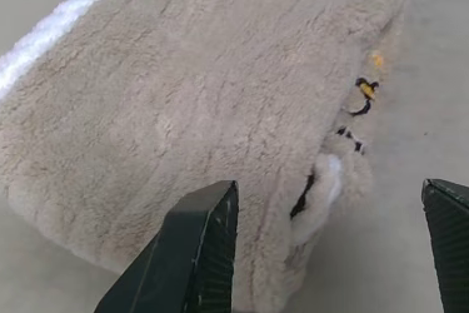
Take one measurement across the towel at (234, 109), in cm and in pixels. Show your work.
True span ≈ 11.2 cm
Edges: (18, 40), (365, 151)
Span in the image = √((365 - 18)² + (151 - 40)²) = 364 px
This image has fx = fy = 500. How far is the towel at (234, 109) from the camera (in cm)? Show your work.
Distance from the camera = focal length × true span / span in the image = 500 × 11.2 / 364 = 15.4 cm
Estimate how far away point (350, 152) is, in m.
0.139
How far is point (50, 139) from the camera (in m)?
0.140
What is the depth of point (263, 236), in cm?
12.3
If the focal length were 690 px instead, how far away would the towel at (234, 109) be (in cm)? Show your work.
Distance from the camera = focal length × true span / span in the image = 690 × 11.2 / 364 = 21.2 cm
